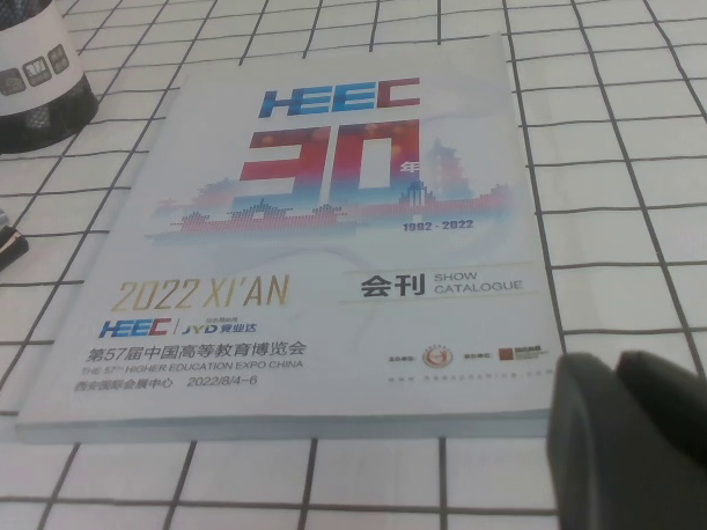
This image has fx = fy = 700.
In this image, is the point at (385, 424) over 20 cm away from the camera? yes
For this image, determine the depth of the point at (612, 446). The depth of the point at (612, 446) is 8 cm.
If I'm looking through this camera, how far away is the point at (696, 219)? From the look of it, the point at (696, 219) is 33 cm from the camera.
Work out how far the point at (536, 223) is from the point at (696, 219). The direct distance between the point at (536, 223) and the point at (696, 219) works out to 7 cm.
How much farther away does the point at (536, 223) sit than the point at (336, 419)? The point at (536, 223) is farther from the camera than the point at (336, 419) by 7 cm.
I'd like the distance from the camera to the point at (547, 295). The distance from the camera to the point at (547, 295) comes out to 30 cm.
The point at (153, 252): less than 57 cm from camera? yes
